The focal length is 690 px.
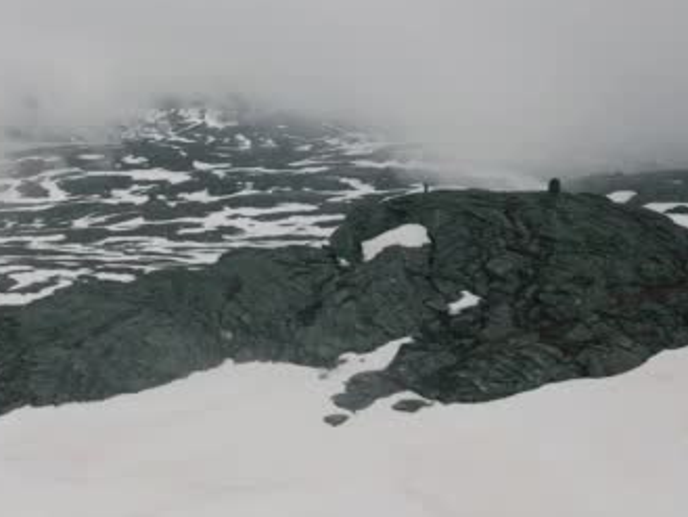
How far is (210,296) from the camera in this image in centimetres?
3439

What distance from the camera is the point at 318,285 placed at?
35.5m

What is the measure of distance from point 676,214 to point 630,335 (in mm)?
33235

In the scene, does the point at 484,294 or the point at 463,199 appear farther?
the point at 463,199

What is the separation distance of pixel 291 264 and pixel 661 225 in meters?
20.0

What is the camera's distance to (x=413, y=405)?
2574 cm

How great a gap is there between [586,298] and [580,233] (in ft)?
19.8

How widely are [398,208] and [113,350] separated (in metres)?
18.9

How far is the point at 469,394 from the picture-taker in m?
26.3

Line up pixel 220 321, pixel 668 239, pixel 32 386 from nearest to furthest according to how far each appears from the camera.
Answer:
pixel 32 386, pixel 220 321, pixel 668 239

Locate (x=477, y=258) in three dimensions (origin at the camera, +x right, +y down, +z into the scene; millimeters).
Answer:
(6566, -12, 36131)

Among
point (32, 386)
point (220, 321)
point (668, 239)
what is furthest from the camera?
point (668, 239)

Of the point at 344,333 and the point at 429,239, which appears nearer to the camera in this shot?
the point at 344,333

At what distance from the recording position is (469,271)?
3526 cm

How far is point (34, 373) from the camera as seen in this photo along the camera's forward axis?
28.0 meters

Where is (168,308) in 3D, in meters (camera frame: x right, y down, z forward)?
(-8.70, 2.50, 33.31)

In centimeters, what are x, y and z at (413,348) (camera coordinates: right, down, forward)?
(278, 376, 2973)

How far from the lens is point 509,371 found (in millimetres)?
27552

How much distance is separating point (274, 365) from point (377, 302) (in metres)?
6.04

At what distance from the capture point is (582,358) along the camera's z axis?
28.5 m

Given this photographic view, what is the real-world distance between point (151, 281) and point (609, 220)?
24577 millimetres

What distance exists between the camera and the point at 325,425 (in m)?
24.3
